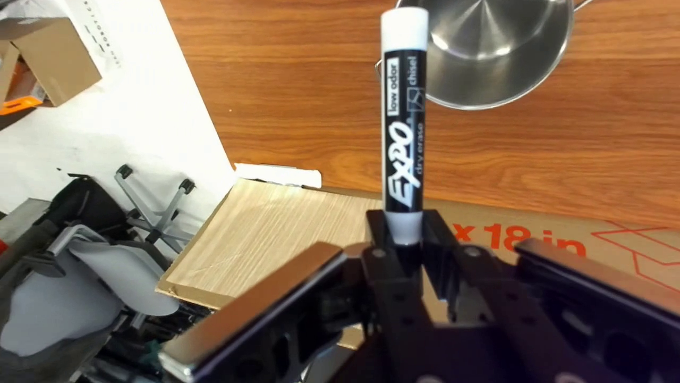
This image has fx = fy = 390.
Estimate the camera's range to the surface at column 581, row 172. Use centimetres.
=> about 32.6 centimetres
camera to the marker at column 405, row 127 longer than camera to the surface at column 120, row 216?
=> no
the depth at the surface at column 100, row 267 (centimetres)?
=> about 173.2 centimetres
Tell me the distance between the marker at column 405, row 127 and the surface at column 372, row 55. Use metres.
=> about 0.195 metres
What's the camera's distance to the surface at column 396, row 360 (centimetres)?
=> about 7.6 centimetres
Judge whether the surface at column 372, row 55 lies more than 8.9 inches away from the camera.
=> yes
